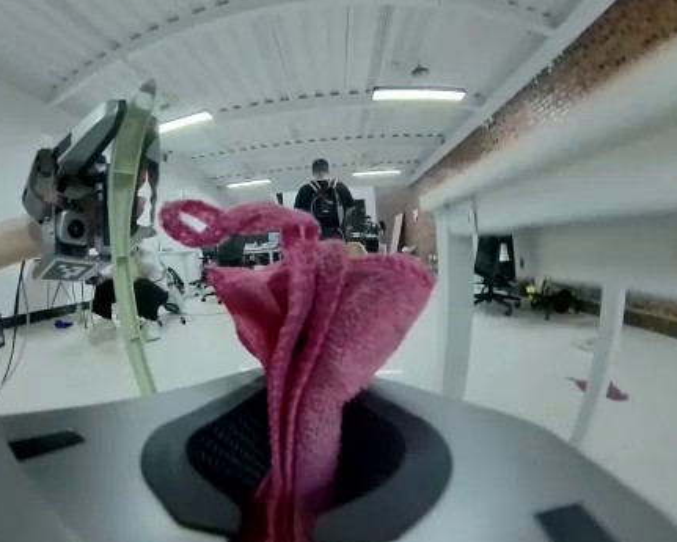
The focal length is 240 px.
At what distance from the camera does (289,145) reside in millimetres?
4425

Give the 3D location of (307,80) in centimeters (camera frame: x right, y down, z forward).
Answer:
(-33.1, -249.8, 255.0)

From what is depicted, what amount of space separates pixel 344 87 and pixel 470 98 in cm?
199.7

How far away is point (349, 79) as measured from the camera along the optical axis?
8.547 feet

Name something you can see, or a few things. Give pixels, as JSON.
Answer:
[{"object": "cloth", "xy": [316, 307]}]

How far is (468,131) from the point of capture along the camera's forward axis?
339.4 cm

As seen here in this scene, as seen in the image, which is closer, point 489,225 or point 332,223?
point 489,225

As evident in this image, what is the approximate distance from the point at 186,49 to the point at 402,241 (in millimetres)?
6816

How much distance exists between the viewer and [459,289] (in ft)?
1.37

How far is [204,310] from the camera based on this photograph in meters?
2.62

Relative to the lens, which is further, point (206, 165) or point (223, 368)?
point (206, 165)

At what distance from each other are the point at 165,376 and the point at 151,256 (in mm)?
1244

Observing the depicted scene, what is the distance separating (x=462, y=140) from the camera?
3679 mm

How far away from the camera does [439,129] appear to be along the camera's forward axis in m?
4.12

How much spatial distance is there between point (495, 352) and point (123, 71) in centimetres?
440.5

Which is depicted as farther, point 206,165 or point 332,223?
point 206,165

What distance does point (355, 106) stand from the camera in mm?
2981

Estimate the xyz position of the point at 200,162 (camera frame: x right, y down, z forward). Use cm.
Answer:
(-312.3, -249.4, 450.6)
